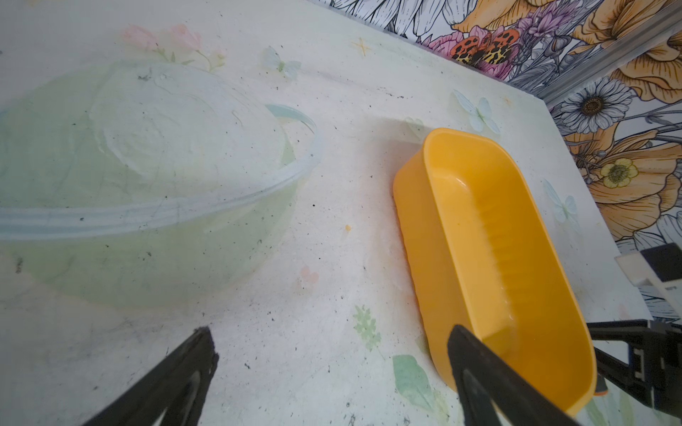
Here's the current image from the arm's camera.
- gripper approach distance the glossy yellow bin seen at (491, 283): 16.3 cm.
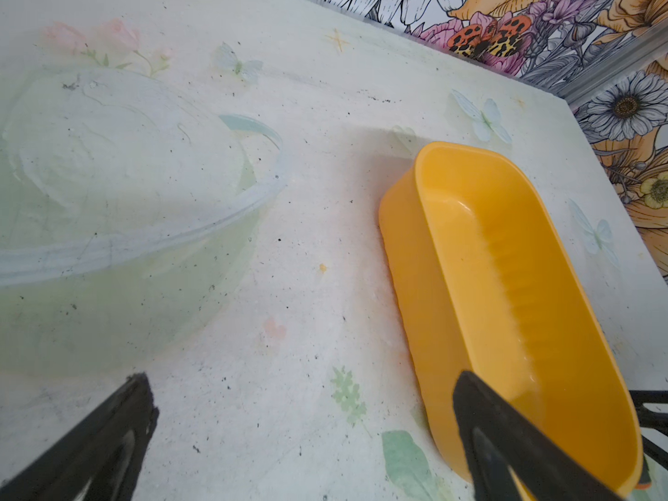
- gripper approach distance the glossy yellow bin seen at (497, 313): 17.2 cm.
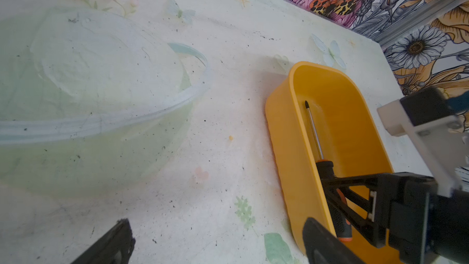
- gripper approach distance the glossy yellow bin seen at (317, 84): 22.8 cm.
